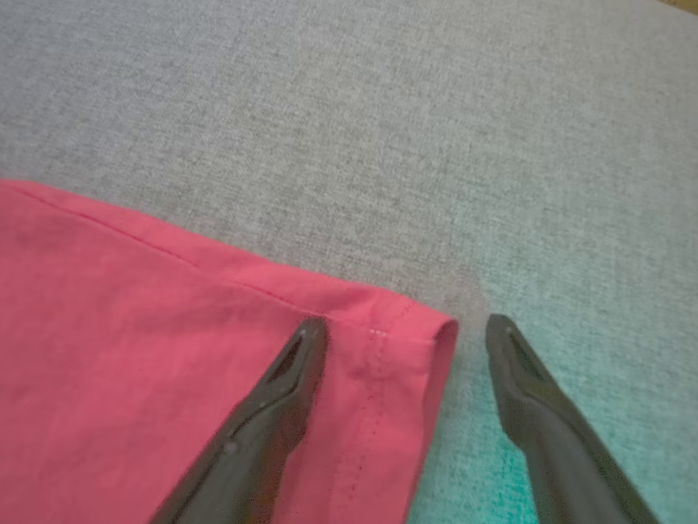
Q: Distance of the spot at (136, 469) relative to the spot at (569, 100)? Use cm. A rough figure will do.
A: approx. 17 cm
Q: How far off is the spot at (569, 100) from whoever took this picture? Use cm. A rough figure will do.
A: approx. 14 cm
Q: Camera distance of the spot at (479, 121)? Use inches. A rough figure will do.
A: approx. 5 in
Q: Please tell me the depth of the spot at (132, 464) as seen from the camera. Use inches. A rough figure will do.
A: approx. 4 in
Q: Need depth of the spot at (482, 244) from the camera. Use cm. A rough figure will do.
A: approx. 11 cm
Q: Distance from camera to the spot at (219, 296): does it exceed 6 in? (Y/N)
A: N
